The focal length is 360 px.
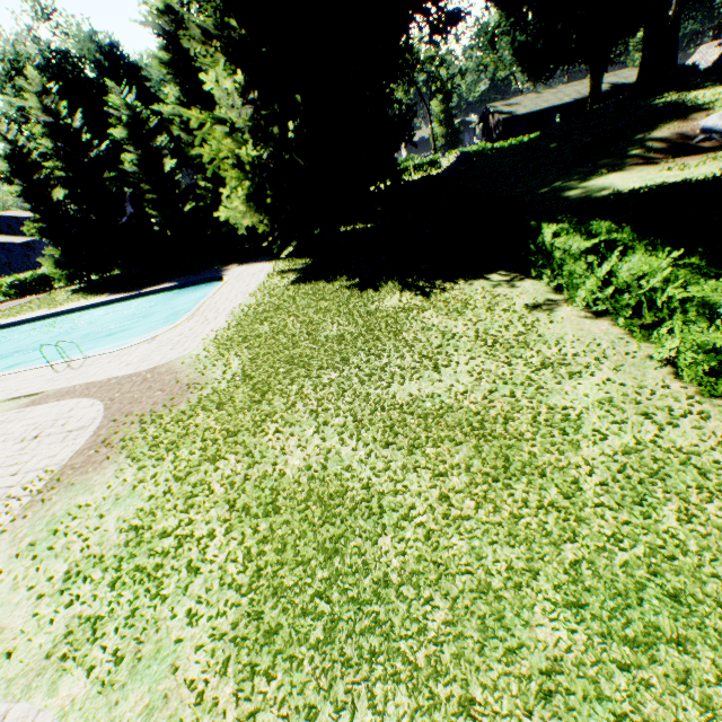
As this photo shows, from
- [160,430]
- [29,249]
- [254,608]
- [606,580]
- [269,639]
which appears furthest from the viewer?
[29,249]

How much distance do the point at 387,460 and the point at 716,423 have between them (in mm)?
4922

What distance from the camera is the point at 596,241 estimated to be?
25.6ft

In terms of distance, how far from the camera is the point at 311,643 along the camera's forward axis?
3.95m

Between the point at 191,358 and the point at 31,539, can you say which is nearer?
the point at 31,539

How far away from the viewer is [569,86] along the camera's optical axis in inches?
2108

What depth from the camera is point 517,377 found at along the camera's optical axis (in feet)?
23.7

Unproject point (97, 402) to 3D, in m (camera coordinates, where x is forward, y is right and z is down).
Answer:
(10.64, -7.76, 1.21)

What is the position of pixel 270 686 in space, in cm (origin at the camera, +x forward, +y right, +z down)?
(376, -95, 339)

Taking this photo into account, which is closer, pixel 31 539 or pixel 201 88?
pixel 31 539

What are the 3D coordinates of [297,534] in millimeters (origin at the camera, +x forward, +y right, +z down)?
(5215, -921, 2501)

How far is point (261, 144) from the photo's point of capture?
16969 mm

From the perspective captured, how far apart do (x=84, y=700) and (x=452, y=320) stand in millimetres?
9661

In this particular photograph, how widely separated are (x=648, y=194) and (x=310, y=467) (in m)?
17.6

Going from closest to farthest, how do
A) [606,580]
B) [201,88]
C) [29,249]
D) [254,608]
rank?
[606,580] → [254,608] → [201,88] → [29,249]

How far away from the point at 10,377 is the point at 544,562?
62.8 ft

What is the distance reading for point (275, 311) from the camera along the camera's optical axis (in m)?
14.1

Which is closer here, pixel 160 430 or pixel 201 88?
pixel 160 430

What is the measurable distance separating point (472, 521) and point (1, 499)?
949 centimetres

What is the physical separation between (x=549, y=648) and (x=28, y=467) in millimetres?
10767

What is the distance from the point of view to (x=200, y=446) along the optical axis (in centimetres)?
755

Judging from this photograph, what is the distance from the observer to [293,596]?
4484 mm

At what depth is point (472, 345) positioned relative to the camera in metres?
8.73
